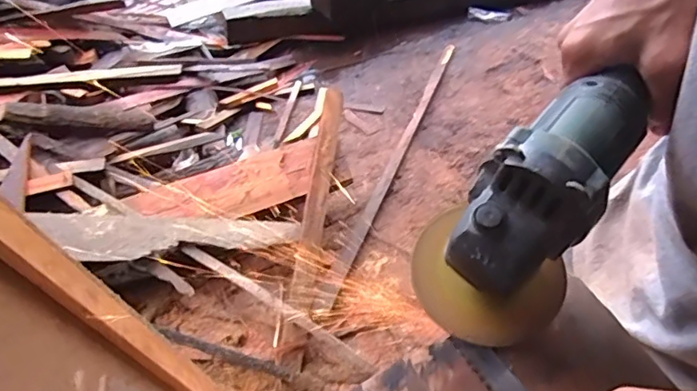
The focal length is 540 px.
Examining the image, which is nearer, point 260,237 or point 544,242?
point 544,242

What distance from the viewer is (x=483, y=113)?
73.64 inches

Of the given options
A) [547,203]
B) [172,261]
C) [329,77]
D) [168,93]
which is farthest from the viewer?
[329,77]

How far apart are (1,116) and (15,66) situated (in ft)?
0.835

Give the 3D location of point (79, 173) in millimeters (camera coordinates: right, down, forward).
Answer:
(-716, -59, 1446)

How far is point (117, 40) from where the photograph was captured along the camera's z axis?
201.7 centimetres

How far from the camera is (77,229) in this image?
1318 mm

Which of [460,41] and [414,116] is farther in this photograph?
[460,41]

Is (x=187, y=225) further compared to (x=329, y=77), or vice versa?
(x=329, y=77)

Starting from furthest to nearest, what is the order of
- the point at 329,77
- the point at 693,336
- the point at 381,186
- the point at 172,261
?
the point at 329,77 > the point at 381,186 > the point at 172,261 > the point at 693,336

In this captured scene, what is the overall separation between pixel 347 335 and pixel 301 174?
44.8 cm

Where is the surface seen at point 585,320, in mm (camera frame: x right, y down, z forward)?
(162, 85, 370)

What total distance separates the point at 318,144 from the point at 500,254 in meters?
1.190

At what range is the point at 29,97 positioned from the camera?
158.2cm

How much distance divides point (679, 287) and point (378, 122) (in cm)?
150.1

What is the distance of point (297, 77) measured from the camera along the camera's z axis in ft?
6.875

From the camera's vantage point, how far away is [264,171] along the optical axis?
147.7 centimetres

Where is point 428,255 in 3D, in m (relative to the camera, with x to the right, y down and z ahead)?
(0.056, 0.042, 0.380)

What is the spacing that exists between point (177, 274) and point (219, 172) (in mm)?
301

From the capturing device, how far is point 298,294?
134.9cm

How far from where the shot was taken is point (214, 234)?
137.0 cm

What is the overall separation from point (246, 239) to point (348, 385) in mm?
432

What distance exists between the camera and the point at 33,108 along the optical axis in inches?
61.05
